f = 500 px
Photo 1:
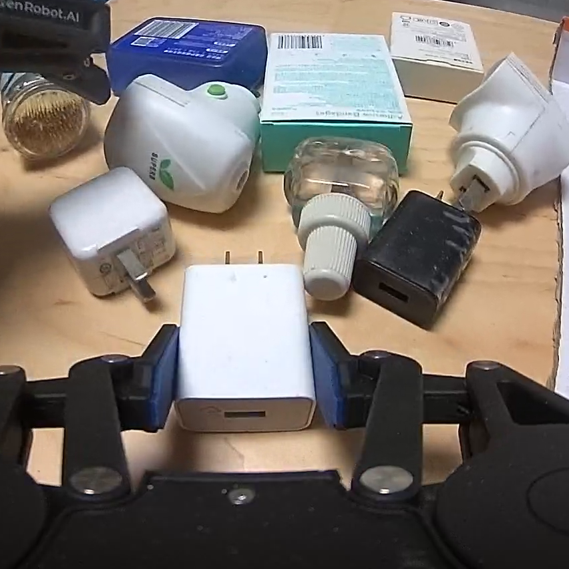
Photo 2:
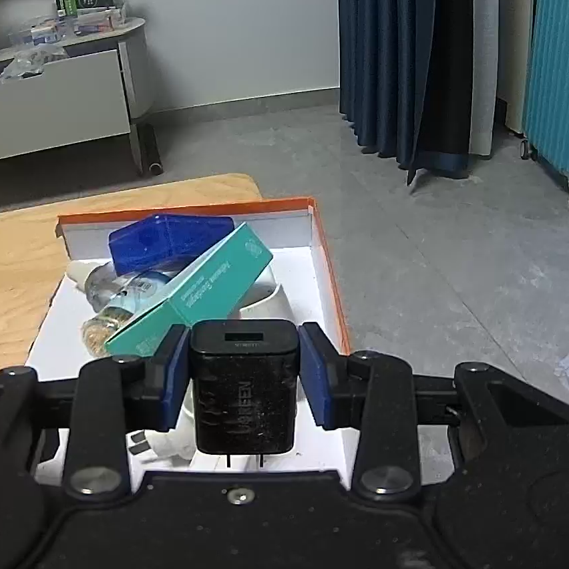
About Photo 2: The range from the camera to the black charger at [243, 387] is 11.9 centimetres.
